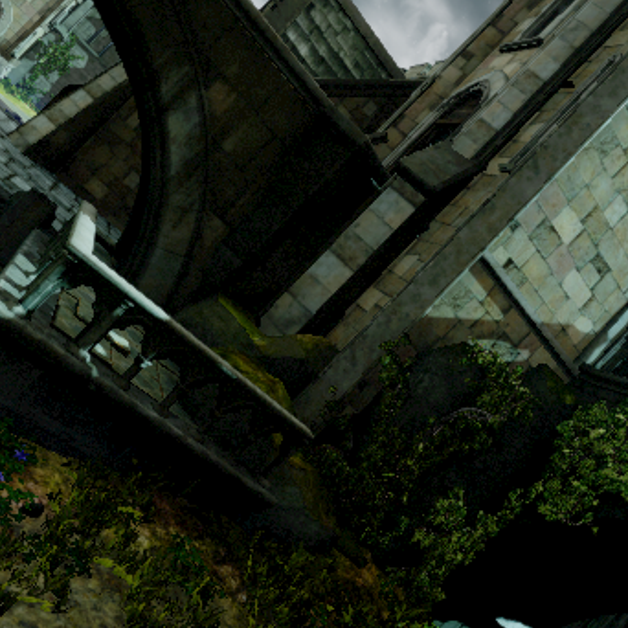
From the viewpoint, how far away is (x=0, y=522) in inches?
207

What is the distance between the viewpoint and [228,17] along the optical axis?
31.9 ft

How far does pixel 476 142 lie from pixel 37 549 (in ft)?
32.3

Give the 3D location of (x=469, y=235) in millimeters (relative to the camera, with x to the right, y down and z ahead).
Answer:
(2550, -1264, 9352)

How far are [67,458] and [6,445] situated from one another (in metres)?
0.73

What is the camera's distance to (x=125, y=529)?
612 cm

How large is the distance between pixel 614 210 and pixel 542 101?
283 cm

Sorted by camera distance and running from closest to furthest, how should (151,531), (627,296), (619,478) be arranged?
(151,531)
(619,478)
(627,296)

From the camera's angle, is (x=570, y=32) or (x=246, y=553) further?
(x=570, y=32)

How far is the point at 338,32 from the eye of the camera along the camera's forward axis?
63.4ft

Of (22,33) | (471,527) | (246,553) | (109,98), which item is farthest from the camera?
(22,33)

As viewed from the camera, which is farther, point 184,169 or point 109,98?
point 109,98

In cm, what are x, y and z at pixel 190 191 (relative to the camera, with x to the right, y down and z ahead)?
(-201, -203, 1016)

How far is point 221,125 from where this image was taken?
10.1m

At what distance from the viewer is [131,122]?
16.9m

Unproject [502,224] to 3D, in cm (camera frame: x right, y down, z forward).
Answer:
(307, -144, 926)

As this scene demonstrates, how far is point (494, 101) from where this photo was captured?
11.5m

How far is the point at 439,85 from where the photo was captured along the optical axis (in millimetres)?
14767

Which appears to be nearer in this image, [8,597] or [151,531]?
[8,597]

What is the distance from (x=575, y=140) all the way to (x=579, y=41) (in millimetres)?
3412

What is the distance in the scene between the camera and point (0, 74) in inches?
1440

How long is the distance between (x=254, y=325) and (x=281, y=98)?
396 centimetres

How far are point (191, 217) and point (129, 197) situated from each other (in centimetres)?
803
